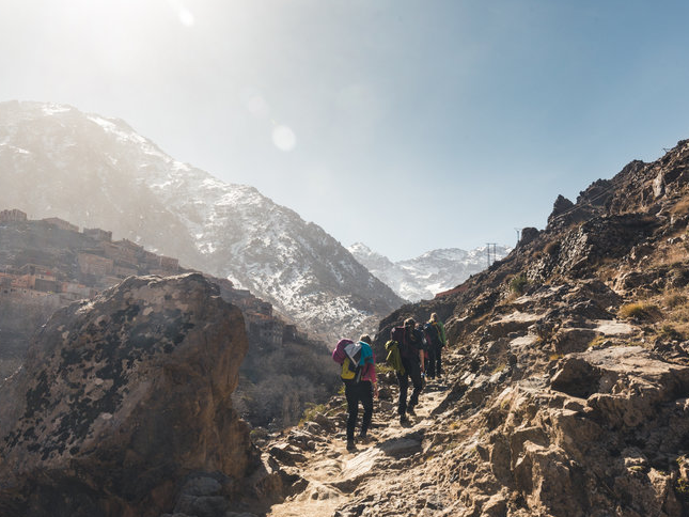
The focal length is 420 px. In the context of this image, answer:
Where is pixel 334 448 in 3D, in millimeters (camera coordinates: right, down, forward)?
(-159, 3809, 8268)

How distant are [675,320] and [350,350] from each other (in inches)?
207

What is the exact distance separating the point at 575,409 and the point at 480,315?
21355 millimetres

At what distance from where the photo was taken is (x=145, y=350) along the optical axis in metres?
5.66

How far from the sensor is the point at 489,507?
337 cm

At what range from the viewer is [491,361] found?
8734 millimetres

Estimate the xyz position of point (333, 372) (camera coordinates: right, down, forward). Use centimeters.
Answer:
(-123, 1596, 5802)

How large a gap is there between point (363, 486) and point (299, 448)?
9.78 ft

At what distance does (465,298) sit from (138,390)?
128 feet

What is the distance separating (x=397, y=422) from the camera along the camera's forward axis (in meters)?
9.09

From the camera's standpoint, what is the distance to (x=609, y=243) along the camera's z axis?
1626 centimetres

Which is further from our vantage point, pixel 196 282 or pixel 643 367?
pixel 196 282

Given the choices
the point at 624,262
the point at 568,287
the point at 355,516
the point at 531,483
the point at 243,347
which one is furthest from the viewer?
the point at 624,262

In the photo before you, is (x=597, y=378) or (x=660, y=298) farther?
(x=660, y=298)

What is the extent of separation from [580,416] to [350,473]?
4028 mm

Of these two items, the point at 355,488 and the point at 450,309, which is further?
the point at 450,309

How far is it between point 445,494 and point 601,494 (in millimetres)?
1757

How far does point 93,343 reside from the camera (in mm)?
5864

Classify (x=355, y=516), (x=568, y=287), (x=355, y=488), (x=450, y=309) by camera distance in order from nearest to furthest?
(x=355, y=516)
(x=355, y=488)
(x=568, y=287)
(x=450, y=309)

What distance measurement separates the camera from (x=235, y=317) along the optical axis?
6.65 meters

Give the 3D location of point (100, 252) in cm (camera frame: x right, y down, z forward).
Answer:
(-4114, -73, 7667)

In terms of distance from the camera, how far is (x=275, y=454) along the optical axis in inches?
302

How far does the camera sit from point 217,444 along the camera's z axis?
5993mm
